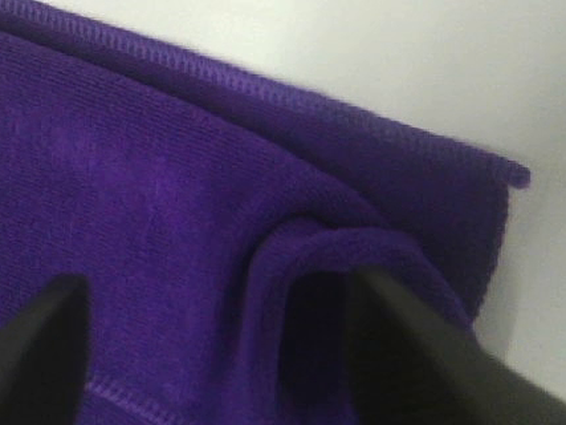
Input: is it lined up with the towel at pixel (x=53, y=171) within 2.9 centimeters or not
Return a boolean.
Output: false
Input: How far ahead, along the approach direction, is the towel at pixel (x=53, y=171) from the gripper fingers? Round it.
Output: Moving straight along its axis, the tool tip reaches the level of the towel at pixel (x=53, y=171) after 8 centimeters.
